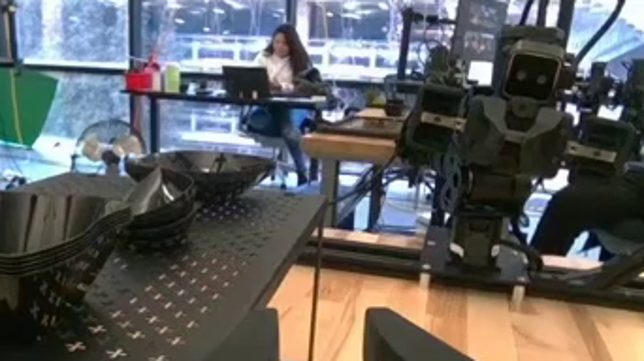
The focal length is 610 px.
<question>Quick one: depth of the surface at (445, 0)? No need to be exact.</question>
<answer>4.4 m from the camera.</answer>
<question>Quick one: depth of the surface at (356, 352)? No need to be exact.</question>
<answer>0.6 m from the camera.</answer>
<question>Quick one: depth of the surface at (537, 59)? No need to be exact.</question>
<answer>0.6 m from the camera.</answer>
<question>Quick one: depth of the surface at (260, 0)? No need to be exact.</question>
<answer>4.6 m from the camera.</answer>
<question>Quick one: depth of the surface at (40, 94)? No need to be exact.</question>
<answer>4.7 m from the camera.</answer>
<question>Quick one: depth of the surface at (74, 46)? No need to be exact.</question>
<answer>4.9 m from the camera.</answer>
<question>Along the viewing direction, how far away is the surface at (166, 34)? No need to be exact.</question>
<answer>It's roughly 4.8 m from the lens.</answer>
